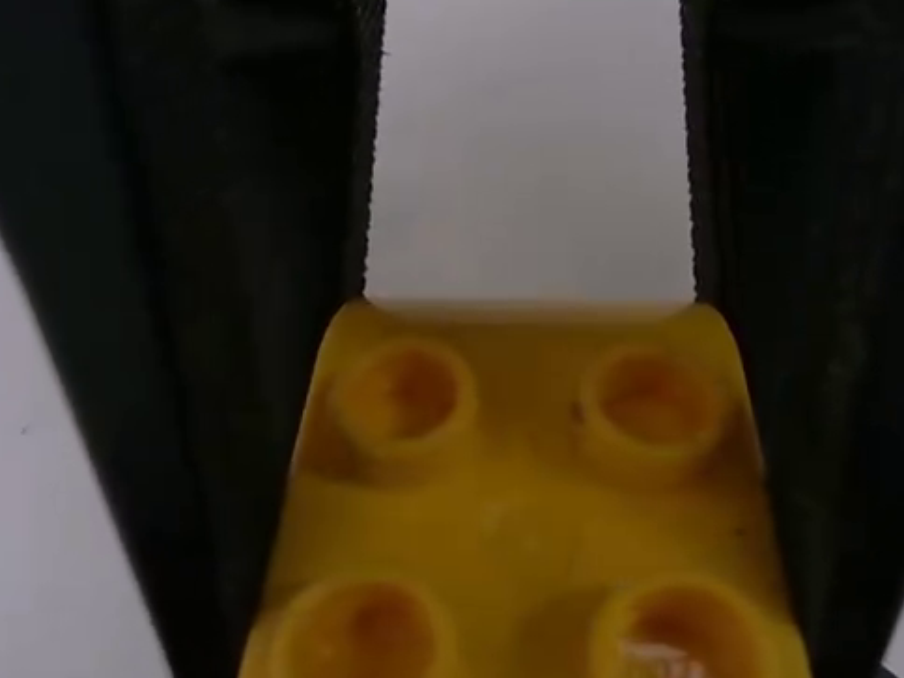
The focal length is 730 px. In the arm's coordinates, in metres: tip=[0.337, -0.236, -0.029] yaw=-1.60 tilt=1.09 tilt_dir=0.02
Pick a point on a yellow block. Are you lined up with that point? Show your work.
Yellow block: pixel (516, 542)
Where the gripper would land if it went straight down: (527, 643)
Gap right in the image ≈ 0.002 m
Gap up in the image ≈ -0.004 m
Image right, in the arm's axes = (cos(yaw), sin(yaw)) = (cos(-1.60), sin(-1.60)) = (-0.029, -1.000)
Image up, in the arm's axes = (-sin(yaw), cos(yaw)) = (1.000, -0.029)
Move = gap right × image right + gap up × image up = 0.002 × (-0.029, -1.000) + (-0.004) × (1.000, -0.029) = (-0.004, -0.002) m
New position = tip + move = (0.337, -0.236) + (-0.004, -0.002) = (0.333, -0.238) m
Distance to move = √((-0.004)² + (-0.002)²) = 0.004 m
Lined up (within 0.02 m)? 0.004 < 0.02, so yes
